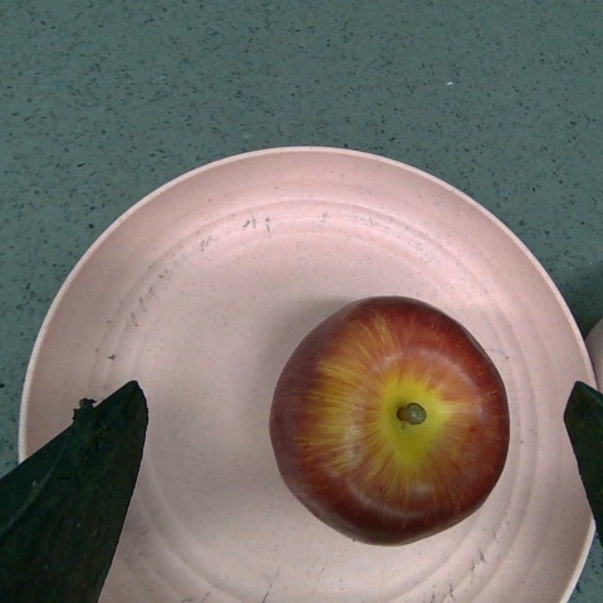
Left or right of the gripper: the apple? Right
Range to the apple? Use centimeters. About 14.5 cm
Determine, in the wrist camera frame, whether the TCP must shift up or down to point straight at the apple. Down
